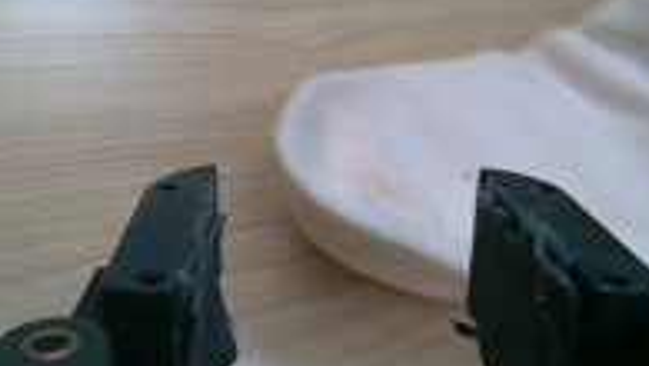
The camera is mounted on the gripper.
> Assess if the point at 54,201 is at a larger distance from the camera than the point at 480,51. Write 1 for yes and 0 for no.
0
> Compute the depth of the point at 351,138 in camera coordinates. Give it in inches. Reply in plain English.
It's roughly 6.6 inches from the lens.
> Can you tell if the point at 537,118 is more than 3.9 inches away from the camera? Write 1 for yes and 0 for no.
1
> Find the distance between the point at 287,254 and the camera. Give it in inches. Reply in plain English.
It's 5.9 inches away.
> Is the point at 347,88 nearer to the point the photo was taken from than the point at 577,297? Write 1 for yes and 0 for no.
0
